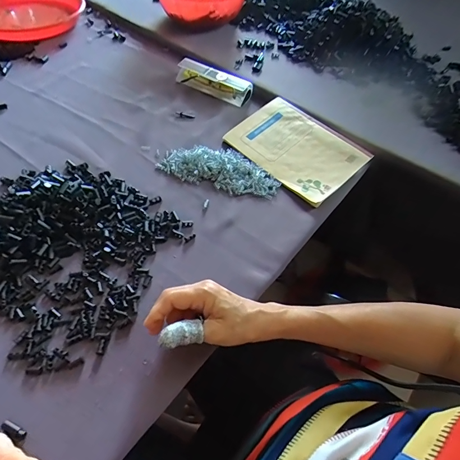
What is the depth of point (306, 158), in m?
0.566
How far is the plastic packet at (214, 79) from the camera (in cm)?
66.6
